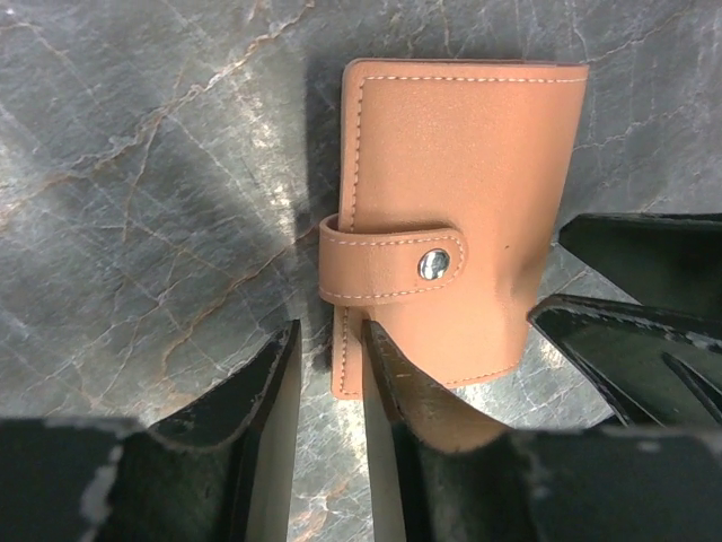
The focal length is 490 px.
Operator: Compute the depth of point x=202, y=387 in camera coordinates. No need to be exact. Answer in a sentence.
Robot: The range from the camera to point x=202, y=387 is 6 in.
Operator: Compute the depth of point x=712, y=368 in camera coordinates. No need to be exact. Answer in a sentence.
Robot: The range from the camera to point x=712, y=368 is 5 in.
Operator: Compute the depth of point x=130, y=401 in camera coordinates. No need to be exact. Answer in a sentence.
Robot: The range from the camera to point x=130, y=401 is 5 in.
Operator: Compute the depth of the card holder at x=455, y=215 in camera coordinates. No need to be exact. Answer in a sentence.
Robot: The range from the camera to the card holder at x=455, y=215 is 6 in.
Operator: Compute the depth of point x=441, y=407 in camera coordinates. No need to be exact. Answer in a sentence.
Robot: The range from the camera to point x=441, y=407 is 3 in.
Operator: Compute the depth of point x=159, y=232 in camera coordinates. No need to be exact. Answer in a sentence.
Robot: The range from the camera to point x=159, y=232 is 5 in.
